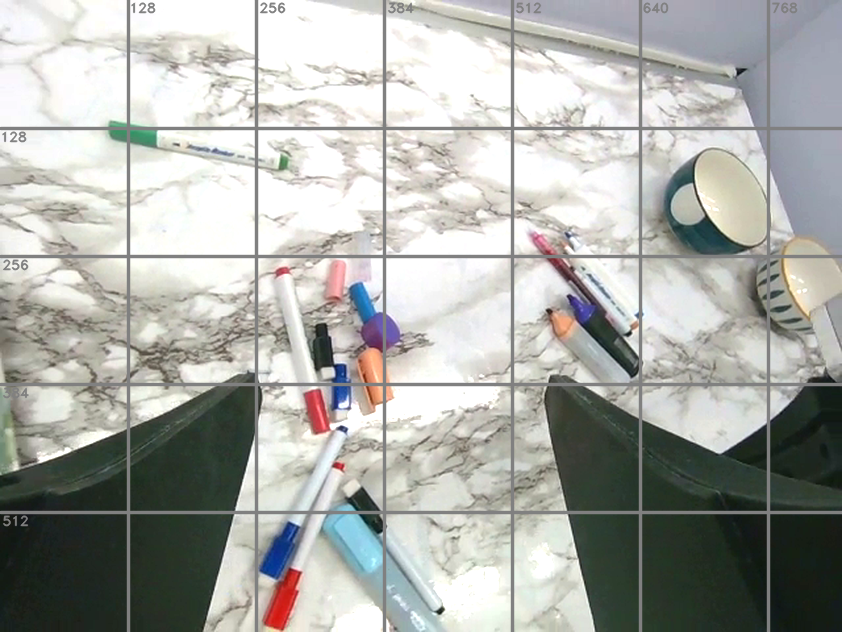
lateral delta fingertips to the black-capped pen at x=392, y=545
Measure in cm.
Left 1.5 centimeters
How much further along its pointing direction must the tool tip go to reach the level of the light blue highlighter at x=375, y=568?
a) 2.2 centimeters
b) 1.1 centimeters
b)
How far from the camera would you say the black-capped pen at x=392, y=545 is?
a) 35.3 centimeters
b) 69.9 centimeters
a)
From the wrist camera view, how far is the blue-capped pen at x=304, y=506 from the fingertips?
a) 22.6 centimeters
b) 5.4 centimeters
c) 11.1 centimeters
a)
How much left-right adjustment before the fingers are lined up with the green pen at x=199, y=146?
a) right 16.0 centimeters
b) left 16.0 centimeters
b)
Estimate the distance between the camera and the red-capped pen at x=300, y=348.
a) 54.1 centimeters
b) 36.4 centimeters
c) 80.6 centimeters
b)
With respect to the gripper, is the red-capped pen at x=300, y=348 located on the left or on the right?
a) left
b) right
a)
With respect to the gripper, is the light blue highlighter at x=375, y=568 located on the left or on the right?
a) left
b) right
a)
